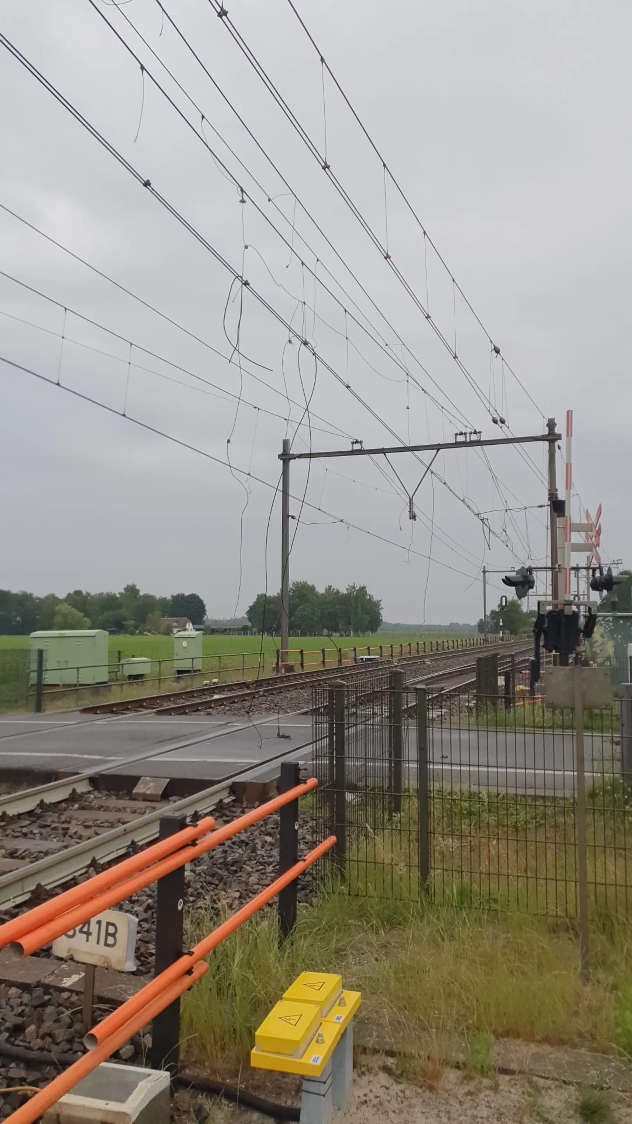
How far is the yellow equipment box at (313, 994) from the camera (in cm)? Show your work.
Endpoints: (294, 981), (337, 999)
Actual size ~ 20.6 cm
Apparent size = sqrt((337 - 294)**2 + (999 - 981)**2) = 47 px
Focal length ~ 870 px
Depth = focal length * actual size / apparent size = 870 * 20.6 / 47 = 381.3 cm
